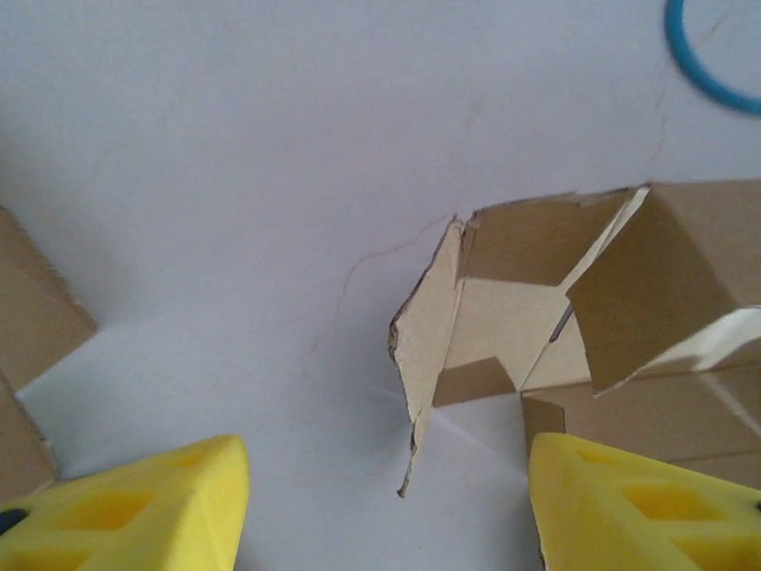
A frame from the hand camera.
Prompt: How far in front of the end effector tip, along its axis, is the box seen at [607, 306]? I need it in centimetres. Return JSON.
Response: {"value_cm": 6}

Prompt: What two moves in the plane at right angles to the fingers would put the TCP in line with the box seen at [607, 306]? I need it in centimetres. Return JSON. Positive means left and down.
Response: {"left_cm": -7, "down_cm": 0}

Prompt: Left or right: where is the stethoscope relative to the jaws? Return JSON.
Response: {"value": "right"}

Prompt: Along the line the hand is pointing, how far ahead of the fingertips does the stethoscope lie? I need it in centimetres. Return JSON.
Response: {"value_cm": 25}

